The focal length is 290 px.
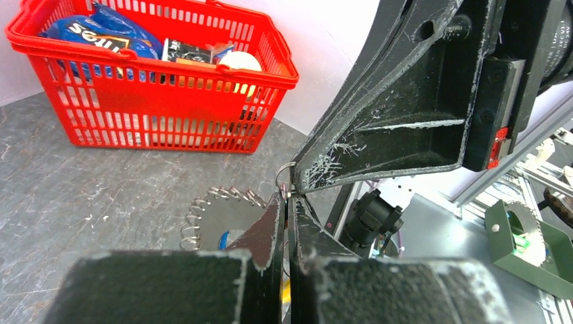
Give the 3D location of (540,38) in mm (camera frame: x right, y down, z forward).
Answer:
(97, -48, 112)

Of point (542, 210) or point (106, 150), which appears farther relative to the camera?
point (542, 210)

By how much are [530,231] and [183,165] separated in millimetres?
907

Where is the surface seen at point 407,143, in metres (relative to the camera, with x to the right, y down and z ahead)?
(0.057, -0.009, 0.142)

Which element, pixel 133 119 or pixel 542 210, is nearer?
pixel 133 119

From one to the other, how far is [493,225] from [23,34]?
1.054 m

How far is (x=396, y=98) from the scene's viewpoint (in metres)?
0.129

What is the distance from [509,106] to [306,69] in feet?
2.347

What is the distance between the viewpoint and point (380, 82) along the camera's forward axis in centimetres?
11.9

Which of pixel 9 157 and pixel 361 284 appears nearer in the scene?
pixel 361 284

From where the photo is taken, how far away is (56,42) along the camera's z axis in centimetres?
40.6

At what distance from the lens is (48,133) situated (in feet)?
1.917

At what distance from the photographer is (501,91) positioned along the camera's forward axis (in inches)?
4.65

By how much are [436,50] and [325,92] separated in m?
0.702

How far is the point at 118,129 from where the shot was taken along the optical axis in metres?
0.560

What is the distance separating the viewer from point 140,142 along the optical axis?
0.608 m

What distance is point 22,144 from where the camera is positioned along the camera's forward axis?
55.1 centimetres

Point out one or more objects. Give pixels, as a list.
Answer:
- keyring [215, 219]
